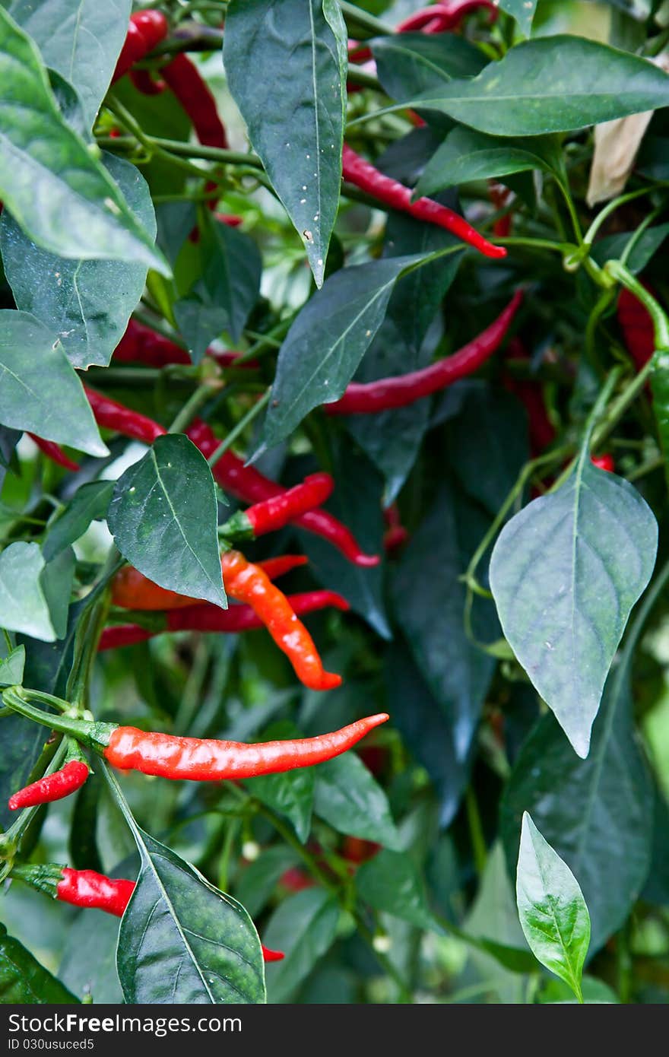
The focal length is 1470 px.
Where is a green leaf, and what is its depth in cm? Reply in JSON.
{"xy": [573, 587], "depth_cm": 37.6}
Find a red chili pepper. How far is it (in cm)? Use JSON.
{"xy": [226, 753], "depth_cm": 35.5}
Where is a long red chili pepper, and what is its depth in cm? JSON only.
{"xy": [218, 618], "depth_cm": 44.7}
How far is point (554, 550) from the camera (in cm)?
38.6
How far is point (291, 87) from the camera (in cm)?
37.0
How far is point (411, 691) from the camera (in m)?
0.564
